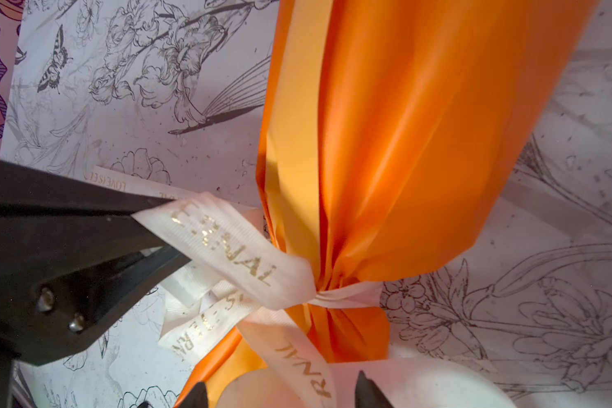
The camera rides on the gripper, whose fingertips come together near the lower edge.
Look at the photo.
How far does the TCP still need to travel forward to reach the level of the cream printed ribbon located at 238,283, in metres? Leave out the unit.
0.024
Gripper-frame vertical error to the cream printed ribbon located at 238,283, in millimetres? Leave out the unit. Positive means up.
28
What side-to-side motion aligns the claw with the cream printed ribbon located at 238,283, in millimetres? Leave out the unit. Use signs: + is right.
-15
